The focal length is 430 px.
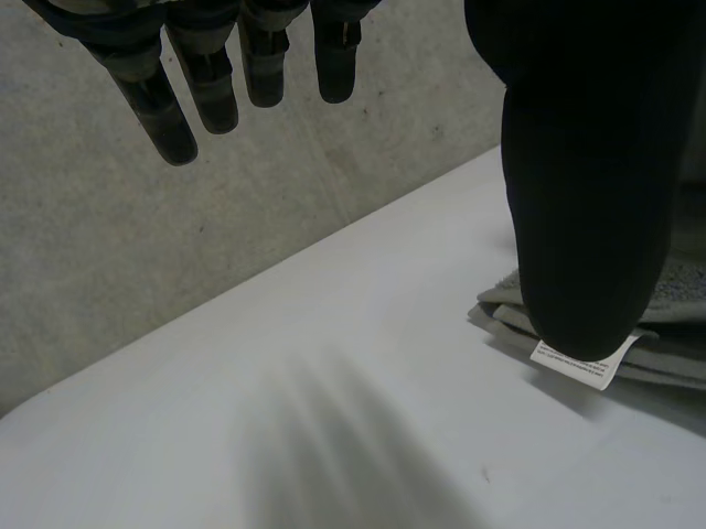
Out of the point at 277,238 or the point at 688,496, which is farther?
the point at 277,238

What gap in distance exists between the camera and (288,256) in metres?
0.69

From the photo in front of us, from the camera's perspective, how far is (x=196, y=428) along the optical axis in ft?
1.13

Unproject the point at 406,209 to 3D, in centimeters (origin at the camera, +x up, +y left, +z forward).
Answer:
(8.8, -7.9, 65.1)

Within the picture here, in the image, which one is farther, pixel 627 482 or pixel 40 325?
pixel 40 325

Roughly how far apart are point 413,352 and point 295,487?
0.12 meters

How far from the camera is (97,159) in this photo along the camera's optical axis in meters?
0.56

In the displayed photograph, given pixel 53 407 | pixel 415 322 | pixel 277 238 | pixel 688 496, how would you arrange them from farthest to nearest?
1. pixel 277 238
2. pixel 53 407
3. pixel 415 322
4. pixel 688 496

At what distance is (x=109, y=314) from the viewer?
0.60 metres

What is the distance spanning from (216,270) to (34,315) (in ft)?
0.79

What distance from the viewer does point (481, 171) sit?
67.7 cm

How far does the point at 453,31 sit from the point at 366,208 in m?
0.33

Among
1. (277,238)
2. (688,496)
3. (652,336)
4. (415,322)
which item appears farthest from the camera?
(277,238)

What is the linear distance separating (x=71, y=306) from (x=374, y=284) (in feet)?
1.40

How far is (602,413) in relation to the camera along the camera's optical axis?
207 millimetres

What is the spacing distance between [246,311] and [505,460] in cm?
39.7

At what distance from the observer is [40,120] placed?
20.85 inches

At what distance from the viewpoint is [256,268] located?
0.67 metres

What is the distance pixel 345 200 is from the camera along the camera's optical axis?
0.70 m

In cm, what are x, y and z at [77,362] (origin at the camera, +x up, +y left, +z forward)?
(-13.1, 38.5, 59.9)

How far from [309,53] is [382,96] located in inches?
5.17

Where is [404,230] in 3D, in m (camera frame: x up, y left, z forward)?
(0.049, -0.066, 0.568)

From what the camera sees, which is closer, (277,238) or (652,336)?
(652,336)
